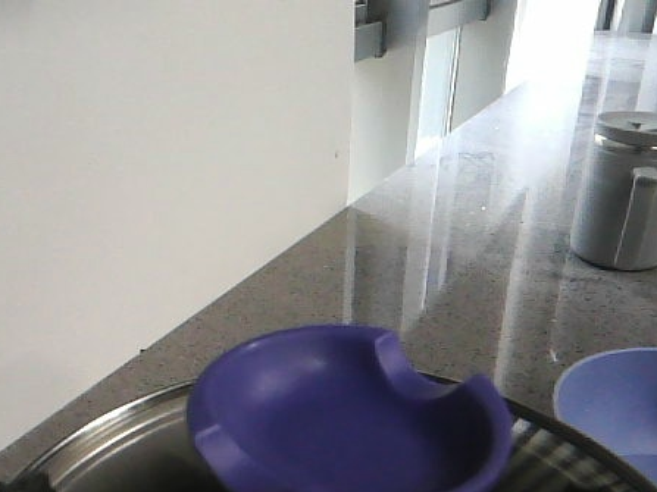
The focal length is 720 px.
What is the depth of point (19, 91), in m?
0.368
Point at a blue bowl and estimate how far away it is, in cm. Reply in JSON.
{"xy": [316, 422], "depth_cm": 15.1}
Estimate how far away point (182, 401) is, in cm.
23.9
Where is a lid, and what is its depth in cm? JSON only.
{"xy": [637, 128], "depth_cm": 63.8}
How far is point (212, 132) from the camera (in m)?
0.526
